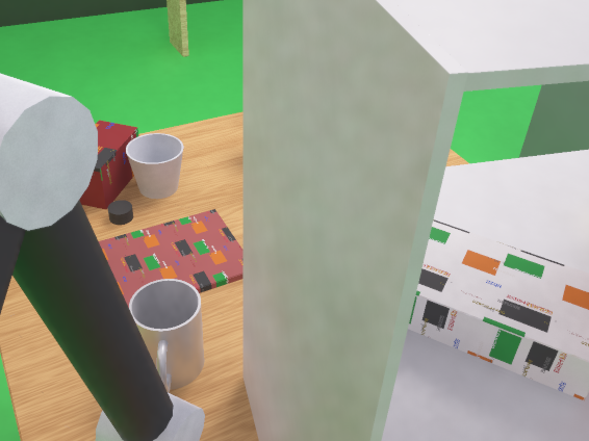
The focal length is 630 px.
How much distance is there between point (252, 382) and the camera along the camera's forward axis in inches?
27.89

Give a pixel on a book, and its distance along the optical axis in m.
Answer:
(176, 254), 0.930 m

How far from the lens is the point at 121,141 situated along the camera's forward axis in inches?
40.38

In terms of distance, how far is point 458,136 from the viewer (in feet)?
8.450

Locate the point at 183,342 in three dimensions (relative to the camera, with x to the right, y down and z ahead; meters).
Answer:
(-0.125, 0.137, 0.721)

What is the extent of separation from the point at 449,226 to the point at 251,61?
208 millimetres

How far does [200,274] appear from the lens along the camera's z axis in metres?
0.901

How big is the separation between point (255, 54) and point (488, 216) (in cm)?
27.4

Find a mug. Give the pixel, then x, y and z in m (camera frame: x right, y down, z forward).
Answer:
[176,341], at (-0.131, 0.135, 0.714)

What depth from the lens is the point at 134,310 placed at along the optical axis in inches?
29.18

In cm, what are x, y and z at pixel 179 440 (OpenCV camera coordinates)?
(-9.8, 18.7, 54.9)

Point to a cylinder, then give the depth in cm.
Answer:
(120, 212), 98.1 cm

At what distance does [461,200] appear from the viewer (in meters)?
0.607

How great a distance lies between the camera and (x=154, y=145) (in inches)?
41.74

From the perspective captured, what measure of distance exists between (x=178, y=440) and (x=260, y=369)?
11.8cm

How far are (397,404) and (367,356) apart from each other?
0.139 metres

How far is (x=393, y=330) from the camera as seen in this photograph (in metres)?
0.267
